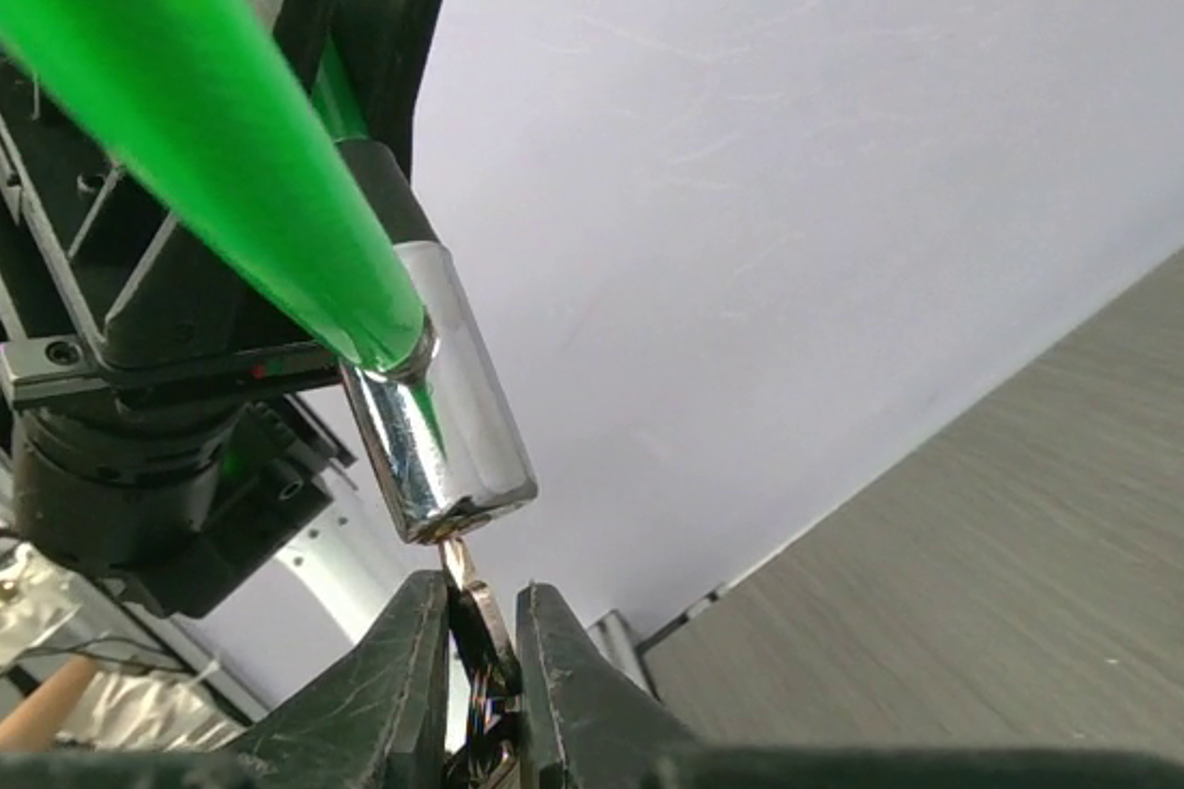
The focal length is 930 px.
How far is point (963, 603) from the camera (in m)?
0.540
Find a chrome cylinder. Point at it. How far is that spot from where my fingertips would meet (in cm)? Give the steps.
Where the fingertips would meet: pixel (481, 603), depth ≈ 14.9 cm
Chrome cylinder: pixel (437, 420), depth ≈ 12.6 cm
Forward = object depth - fingertip depth = 12.6 - 14.9 = -2.3 cm
Right of the fingertips ≈ -0.6 cm
Down from the fingertips ≈ -2.7 cm
Total distance = √(forward² + right² + down²) = √((-2.3)² + (-0.6)² + (-2.7)²) = 3.6 cm
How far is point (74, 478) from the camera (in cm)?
23.9
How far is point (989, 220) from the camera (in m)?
0.723
